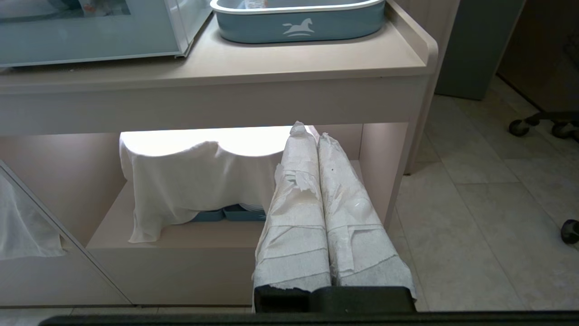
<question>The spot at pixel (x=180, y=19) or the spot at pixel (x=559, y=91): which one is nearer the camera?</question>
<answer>the spot at pixel (x=180, y=19)</answer>
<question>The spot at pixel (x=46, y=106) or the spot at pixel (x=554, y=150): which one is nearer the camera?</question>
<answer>the spot at pixel (x=46, y=106)</answer>
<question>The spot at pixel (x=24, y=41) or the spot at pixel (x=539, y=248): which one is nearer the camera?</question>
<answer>the spot at pixel (x=24, y=41)</answer>
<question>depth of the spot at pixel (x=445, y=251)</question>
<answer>119.3 centimeters</answer>
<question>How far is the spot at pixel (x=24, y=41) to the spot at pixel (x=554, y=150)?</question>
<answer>218.0 centimeters</answer>
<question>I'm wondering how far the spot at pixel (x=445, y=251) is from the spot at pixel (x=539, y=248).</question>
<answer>38.7 centimeters</answer>
